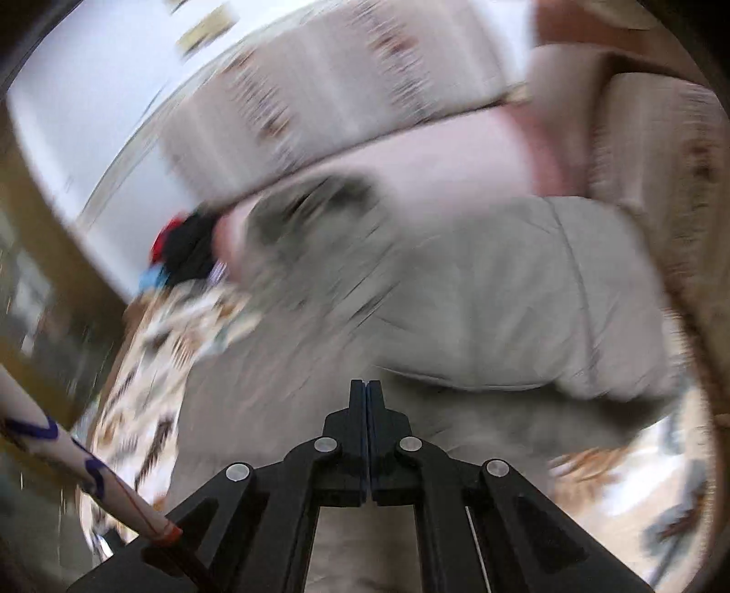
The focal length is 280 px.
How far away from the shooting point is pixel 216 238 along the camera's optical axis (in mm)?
627

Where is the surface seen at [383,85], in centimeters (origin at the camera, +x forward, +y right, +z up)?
(39.1, 4.3, 42.5)

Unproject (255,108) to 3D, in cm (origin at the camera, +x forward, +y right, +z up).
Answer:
(41.2, -20.7, 40.5)

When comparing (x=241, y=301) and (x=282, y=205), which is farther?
(x=241, y=301)

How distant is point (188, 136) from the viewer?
1.416ft

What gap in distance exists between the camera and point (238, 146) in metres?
0.462

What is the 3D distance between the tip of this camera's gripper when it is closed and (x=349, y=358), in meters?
0.233

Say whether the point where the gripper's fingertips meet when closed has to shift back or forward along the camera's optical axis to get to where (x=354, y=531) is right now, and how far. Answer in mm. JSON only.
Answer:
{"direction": "forward", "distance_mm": 79}

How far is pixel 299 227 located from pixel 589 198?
0.580 meters

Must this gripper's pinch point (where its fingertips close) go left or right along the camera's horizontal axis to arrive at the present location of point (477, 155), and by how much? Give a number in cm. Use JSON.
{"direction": "right", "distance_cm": 20.6}

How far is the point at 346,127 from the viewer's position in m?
0.450

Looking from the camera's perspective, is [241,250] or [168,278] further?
[168,278]

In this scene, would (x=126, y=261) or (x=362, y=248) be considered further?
(x=126, y=261)

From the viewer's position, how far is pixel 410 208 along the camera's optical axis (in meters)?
0.474

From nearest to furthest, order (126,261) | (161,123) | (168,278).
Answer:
(161,123) → (168,278) → (126,261)

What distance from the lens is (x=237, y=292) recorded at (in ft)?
2.147

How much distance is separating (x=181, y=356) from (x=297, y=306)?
0.368m

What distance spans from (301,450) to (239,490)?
0.022 m

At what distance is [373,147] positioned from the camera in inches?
18.45

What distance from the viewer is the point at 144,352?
64.5 centimetres

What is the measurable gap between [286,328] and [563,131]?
0.657m

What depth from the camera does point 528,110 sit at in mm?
389

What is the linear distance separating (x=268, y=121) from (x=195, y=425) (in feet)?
1.796

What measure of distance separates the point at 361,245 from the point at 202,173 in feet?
1.385

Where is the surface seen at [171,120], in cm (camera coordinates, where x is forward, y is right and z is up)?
(40.1, -42.2, 43.2)

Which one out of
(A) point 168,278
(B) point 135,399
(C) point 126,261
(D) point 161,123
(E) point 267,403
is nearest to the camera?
(E) point 267,403

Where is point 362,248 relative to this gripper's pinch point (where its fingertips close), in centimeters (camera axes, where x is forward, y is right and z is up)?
(27.4, 0.0, 13.3)
